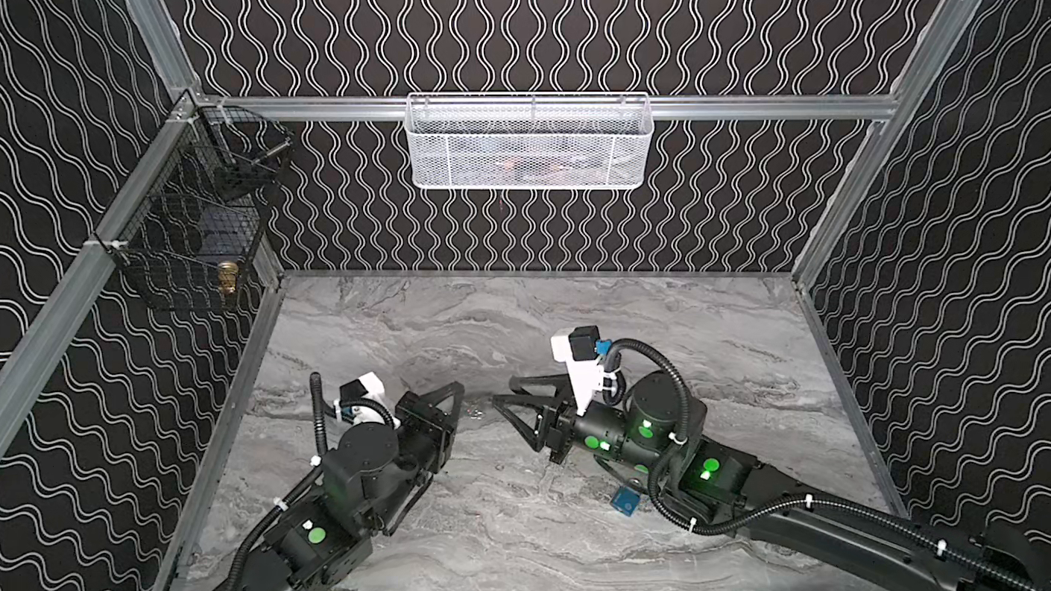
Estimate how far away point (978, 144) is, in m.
0.787
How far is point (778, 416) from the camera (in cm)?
100.6
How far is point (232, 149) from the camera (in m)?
1.008
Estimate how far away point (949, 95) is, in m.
0.860
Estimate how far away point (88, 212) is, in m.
0.721
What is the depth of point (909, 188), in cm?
93.8
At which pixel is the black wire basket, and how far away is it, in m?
(189, 238), 0.943 m
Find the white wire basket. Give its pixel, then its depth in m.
(525, 141), 0.615 m
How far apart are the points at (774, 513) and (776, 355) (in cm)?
66.3
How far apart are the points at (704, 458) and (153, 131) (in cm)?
92.0
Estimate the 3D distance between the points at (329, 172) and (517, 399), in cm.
68.4
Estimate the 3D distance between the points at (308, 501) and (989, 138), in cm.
99.8
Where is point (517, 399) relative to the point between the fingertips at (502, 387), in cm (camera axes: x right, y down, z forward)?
1.8, 0.8, -4.1
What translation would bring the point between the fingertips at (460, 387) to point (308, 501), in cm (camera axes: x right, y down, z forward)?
-14.3, 10.2, -15.0
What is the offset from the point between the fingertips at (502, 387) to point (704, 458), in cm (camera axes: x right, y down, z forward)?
21.1, 6.5, -8.8
